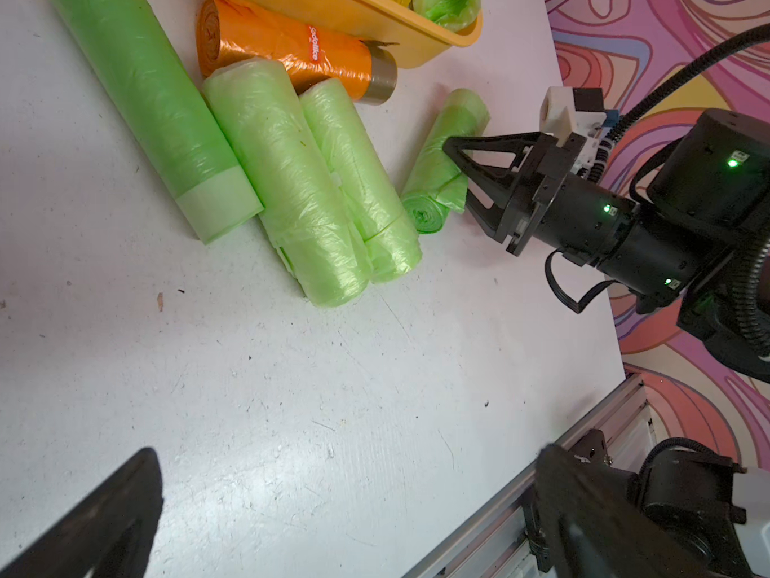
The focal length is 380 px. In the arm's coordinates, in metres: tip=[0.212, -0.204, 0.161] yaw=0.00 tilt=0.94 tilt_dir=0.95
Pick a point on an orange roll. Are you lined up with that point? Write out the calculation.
Orange roll: at (239, 30)
Where the gripper would land if lowered straight down: (177, 410)
Gap right in the picture ~ 0.003 m
Gap up in the picture ~ 0.201 m
Picture right, in the arm's axes = (cos(yaw), sin(yaw)) = (cos(0.00), sin(0.00)) = (1.000, 0.000)
Picture up, in the arm's axes = (-sin(yaw), cos(yaw)) = (0.000, 1.000)
Move = gap right * picture right + gap up * picture up = 0.003 * (1.000, 0.000) + 0.201 * (0.000, 1.000) = (0.003, 0.201) m
New position = tip + move = (0.212, -0.204) + (0.003, 0.201) = (0.215, -0.003) m
Distance to move = sqrt(0.003**2 + 0.201**2) = 0.201 m
Lined up (within 0.02 m)? 0.201 >= 0.02, so no
